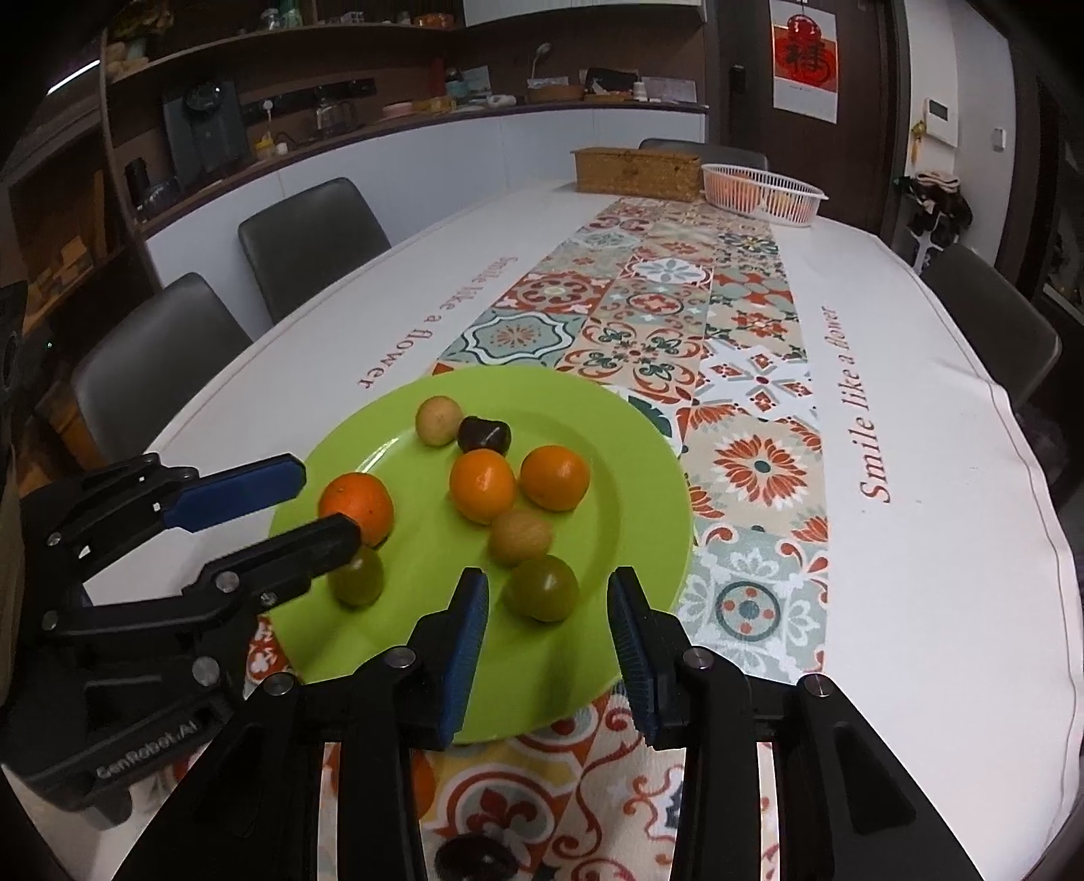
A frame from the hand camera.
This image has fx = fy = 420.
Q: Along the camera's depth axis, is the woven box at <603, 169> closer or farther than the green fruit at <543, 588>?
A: farther
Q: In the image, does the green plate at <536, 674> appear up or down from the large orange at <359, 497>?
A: down
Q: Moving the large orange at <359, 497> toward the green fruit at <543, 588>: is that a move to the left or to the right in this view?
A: right
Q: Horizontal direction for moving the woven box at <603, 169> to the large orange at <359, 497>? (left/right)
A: left
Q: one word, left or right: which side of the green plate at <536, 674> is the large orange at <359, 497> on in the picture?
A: left
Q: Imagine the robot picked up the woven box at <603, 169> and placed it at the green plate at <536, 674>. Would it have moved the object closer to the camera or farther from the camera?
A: closer
